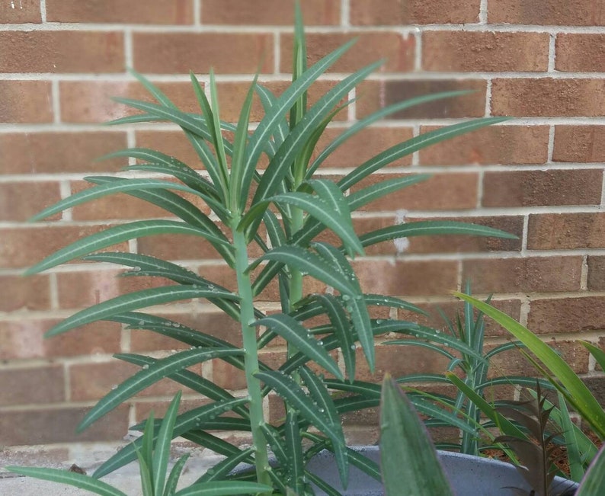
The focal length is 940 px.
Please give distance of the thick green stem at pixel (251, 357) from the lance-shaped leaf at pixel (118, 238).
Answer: They're about 0.21 m apart.
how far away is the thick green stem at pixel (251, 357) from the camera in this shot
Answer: Around 0.96 m.
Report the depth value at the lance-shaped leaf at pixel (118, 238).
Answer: 0.83 m or so.
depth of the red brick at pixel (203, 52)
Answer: Around 1.37 m.
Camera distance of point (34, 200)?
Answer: About 1.39 m.
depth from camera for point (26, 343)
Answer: The camera is 1.44 m from point (26, 343).
